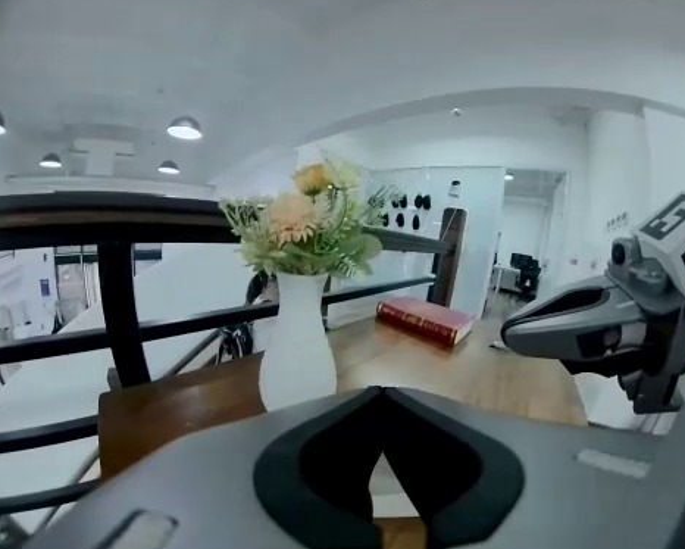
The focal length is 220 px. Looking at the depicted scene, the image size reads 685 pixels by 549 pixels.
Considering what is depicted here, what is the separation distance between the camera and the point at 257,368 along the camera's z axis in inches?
14.93

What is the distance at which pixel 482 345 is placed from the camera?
1.732 ft

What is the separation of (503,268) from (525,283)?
0.648 metres

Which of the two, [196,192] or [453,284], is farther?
[196,192]

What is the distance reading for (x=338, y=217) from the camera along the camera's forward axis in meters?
0.214

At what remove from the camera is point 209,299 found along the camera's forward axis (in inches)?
69.64

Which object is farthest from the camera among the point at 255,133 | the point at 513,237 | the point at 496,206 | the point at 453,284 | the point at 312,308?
the point at 513,237

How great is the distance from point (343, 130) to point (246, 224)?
2.578 meters

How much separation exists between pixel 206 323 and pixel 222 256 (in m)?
1.588

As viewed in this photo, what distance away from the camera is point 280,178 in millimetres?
3346

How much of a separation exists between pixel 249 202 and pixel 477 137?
3838 mm

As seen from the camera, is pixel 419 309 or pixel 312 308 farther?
pixel 419 309

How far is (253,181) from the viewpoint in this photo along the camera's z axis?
393.4 cm

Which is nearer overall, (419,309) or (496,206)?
(419,309)

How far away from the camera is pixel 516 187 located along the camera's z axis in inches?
139.85

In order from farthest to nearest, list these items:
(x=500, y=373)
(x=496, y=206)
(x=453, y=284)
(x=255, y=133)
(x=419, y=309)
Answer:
(x=255, y=133)
(x=496, y=206)
(x=453, y=284)
(x=419, y=309)
(x=500, y=373)

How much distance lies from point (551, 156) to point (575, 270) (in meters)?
1.606

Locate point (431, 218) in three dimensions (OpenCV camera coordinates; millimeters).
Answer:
(1447, -942, 3417)

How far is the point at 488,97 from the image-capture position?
44.75 inches

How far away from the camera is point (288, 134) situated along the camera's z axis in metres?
2.688

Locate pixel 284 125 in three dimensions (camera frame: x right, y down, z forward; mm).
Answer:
(-839, -2018, 2743)

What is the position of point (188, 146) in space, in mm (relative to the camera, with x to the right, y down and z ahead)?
(-3195, -2589, 3856)

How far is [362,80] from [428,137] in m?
1.946
